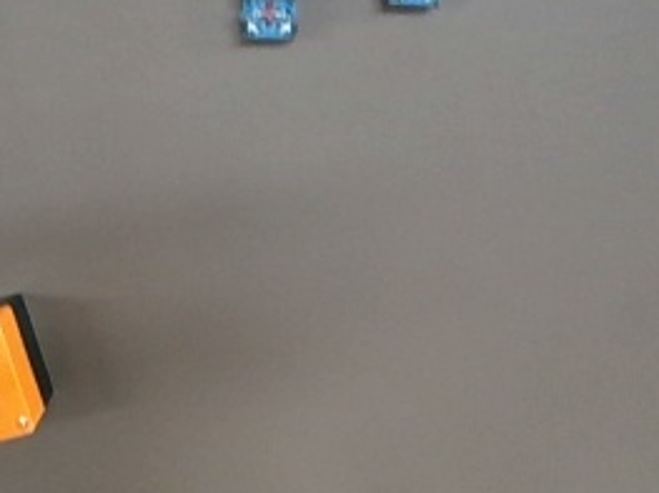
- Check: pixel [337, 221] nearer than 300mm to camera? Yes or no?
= no
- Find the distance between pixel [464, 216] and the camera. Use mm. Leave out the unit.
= 660
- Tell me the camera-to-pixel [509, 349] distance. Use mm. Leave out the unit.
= 685
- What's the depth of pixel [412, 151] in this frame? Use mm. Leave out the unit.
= 647
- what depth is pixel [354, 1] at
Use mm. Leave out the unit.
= 621
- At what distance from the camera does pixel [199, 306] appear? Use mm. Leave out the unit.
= 663
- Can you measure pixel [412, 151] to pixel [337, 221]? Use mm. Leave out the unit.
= 69
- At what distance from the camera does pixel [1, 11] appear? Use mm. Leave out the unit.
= 607
